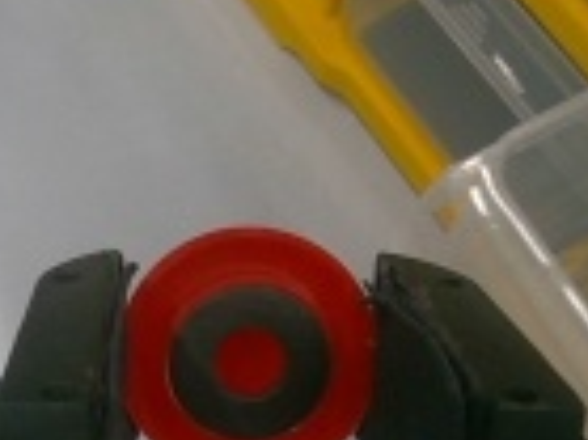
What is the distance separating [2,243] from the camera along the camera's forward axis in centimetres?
31.2

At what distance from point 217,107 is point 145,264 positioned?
68 millimetres

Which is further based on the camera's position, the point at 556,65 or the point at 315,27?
the point at 315,27

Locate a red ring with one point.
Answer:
(251,357)

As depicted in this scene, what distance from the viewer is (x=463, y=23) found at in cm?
24.8

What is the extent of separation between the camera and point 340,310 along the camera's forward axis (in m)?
0.088

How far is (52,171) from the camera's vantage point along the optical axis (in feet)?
1.070

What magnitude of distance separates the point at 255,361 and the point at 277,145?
0.258 metres

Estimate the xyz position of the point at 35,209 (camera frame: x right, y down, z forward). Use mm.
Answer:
(-92, -4, 319)

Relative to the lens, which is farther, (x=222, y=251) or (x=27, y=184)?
(x=27, y=184)

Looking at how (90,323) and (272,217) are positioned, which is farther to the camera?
(272,217)

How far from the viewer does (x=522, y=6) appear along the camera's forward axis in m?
0.244

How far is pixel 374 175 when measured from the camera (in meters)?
0.341

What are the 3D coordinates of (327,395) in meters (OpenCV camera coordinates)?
(0.003, 0.017, 0.087)

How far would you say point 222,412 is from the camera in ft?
0.281

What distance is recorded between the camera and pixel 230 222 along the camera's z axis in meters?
0.326

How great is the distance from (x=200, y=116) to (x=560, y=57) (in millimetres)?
143

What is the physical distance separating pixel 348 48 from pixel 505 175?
0.727 feet
